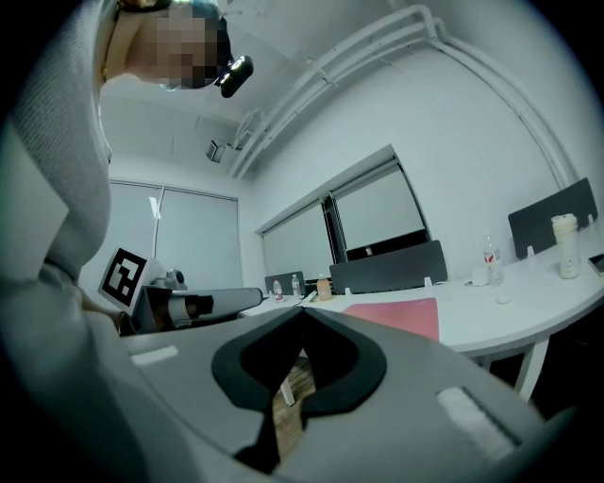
Is pixel (400, 254) less than 200cm from the camera? Yes or no? Yes.
Is pixel (286, 193) less than 250cm from the camera? Yes or no? Yes.
Is pixel (184, 234) less than 400cm from the camera? Yes or no? Yes.
